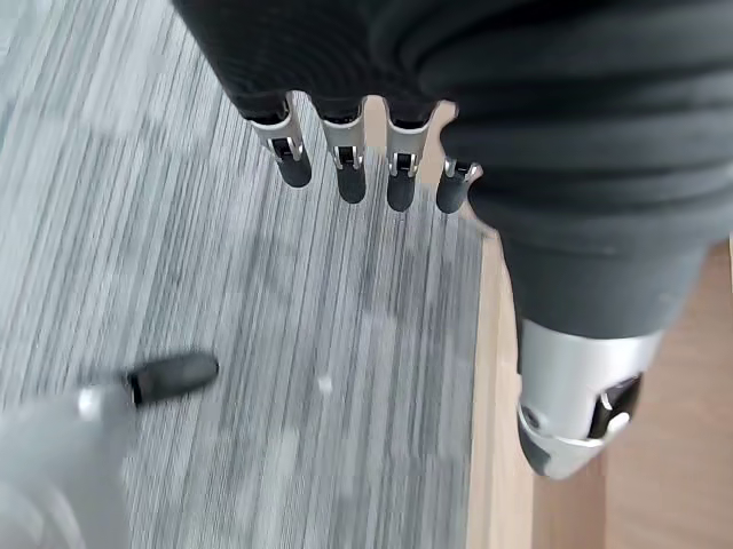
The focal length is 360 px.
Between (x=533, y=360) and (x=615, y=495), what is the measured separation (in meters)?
0.93

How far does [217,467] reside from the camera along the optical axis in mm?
542

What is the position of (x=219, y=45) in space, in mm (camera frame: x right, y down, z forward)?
(-31, -50, 73)

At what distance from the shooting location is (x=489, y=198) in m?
0.07

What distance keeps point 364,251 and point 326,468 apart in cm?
40.1

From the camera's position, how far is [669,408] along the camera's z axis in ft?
2.35

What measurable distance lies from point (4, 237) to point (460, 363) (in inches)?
30.53

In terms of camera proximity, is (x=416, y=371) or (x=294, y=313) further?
(x=416, y=371)

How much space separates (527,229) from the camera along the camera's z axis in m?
0.06

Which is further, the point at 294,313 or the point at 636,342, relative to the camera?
the point at 294,313

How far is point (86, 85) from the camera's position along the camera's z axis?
0.51 m

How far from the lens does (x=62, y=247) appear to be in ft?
1.58

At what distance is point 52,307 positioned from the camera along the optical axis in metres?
0.47

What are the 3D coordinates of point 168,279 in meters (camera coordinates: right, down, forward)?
(-0.307, -0.020, 0.535)

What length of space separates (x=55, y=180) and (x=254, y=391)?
16.01 inches

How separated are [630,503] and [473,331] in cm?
47.4

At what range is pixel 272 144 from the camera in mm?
137

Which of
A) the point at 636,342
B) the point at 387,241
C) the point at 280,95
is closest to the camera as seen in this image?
the point at 636,342

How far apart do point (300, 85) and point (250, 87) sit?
0.01 metres

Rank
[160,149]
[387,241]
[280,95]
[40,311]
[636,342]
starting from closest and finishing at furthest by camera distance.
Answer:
[636,342] < [280,95] < [40,311] < [160,149] < [387,241]

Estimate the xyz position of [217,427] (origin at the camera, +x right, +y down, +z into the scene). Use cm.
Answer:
(-24.1, 20.7, 54.7)

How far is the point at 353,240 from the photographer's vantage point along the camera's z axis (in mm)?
685

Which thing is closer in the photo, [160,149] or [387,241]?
[160,149]
